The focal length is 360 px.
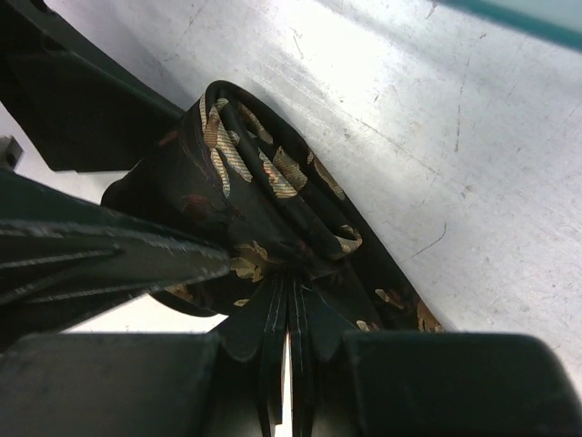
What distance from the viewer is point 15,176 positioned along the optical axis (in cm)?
8.3

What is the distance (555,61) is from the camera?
11.0 cm

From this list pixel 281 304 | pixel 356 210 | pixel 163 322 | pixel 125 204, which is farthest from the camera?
pixel 163 322

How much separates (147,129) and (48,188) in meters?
0.059

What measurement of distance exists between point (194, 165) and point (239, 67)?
0.177 feet

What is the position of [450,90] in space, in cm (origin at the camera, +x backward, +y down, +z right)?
(-12.2, -4.4, 5.6)

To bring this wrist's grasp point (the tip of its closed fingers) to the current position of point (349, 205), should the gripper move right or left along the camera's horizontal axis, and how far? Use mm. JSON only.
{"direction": "right", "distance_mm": 28}

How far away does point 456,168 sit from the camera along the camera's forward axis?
13.2 centimetres

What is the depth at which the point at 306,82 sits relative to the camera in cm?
13.7

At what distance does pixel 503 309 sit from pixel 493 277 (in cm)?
1.6

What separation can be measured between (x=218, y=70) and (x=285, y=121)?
0.035m

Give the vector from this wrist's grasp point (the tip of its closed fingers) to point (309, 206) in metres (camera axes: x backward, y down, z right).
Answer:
(0.022, -0.023, 0.010)

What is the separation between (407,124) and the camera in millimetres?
131

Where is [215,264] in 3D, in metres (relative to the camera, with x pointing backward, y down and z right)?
(-0.117, 0.015, -0.024)

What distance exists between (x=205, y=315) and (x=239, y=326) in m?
0.077

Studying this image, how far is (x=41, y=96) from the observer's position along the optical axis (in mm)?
125

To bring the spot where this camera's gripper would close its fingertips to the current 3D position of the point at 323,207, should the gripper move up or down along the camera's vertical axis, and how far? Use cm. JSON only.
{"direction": "up", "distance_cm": 2.2}

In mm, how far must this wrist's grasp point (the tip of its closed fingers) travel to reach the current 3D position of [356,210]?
38

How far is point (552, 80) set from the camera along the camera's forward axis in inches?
4.41

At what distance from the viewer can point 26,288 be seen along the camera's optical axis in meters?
0.098

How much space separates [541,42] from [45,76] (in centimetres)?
16.1

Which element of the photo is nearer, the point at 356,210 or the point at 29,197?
the point at 29,197

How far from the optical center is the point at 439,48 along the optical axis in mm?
119

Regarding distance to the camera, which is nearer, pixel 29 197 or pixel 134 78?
pixel 29 197

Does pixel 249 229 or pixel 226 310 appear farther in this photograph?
pixel 226 310

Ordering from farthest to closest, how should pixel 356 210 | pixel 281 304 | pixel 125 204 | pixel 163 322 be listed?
1. pixel 163 322
2. pixel 356 210
3. pixel 125 204
4. pixel 281 304

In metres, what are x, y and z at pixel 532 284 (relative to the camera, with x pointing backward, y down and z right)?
(-0.140, 0.026, 0.096)
